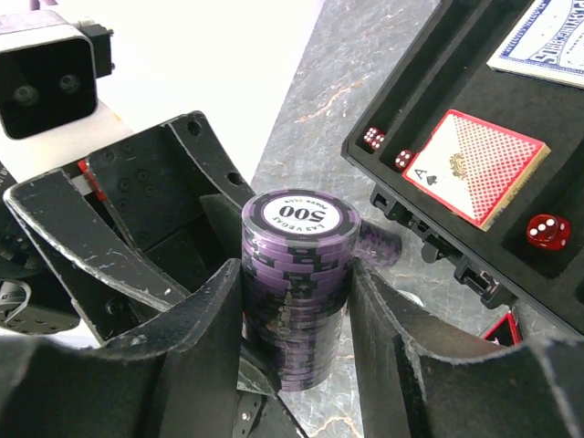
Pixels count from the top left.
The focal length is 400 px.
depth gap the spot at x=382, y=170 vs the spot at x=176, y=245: 166 mm
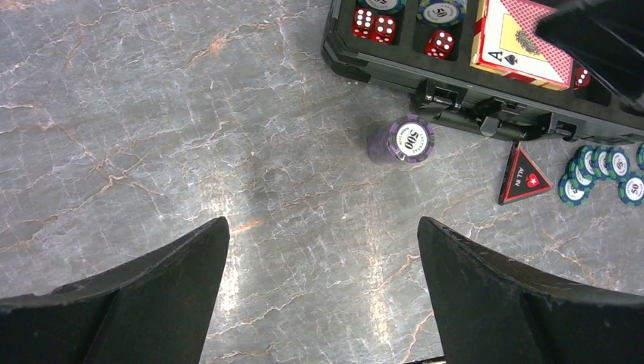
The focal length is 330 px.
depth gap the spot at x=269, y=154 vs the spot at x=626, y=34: 141 mm
